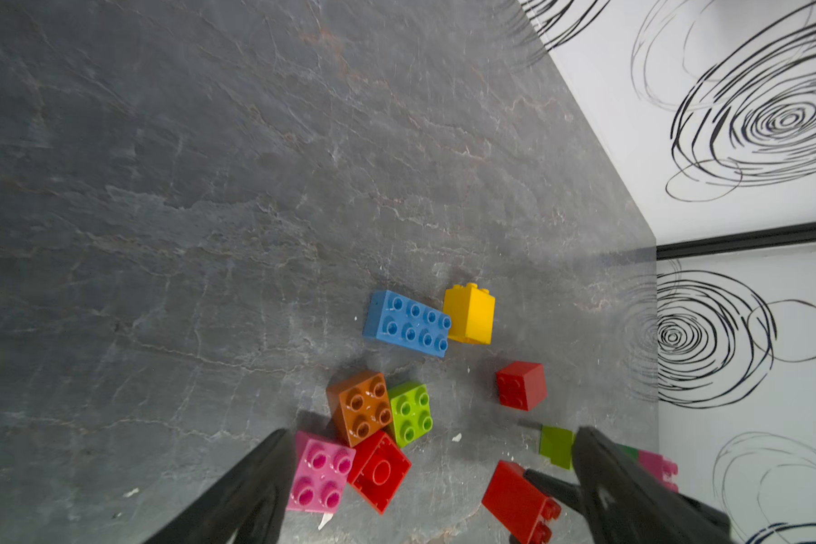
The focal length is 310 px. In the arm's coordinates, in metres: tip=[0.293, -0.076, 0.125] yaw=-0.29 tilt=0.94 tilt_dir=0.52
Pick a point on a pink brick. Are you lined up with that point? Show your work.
Pink brick: at (320, 471)
Spot straight below the gripper: (296, 390)
Offset right in the picture ≈ 0.007 m
Offset up in the picture ≈ -0.038 m
Picture right, in the arm's axes = (cos(yaw), sin(yaw)) = (cos(-0.29), sin(-0.29)) = (0.958, -0.286)
Picture up, in the arm's axes = (-sin(yaw), cos(yaw)) = (0.286, 0.958)
Move = offset right * picture right + offset up * picture up = 0.007 * (0.958, -0.286) + (-0.038) * (0.286, 0.958) = (-0.004, -0.038) m
New position = tip + move = (0.293, -0.076) + (-0.004, -0.038) = (0.289, -0.114) m
Distance to move = sqrt((-0.004)^2 + (-0.038)^2) = 0.038 m
Lined up (within 0.02 m)? 0.038 >= 0.02, so no
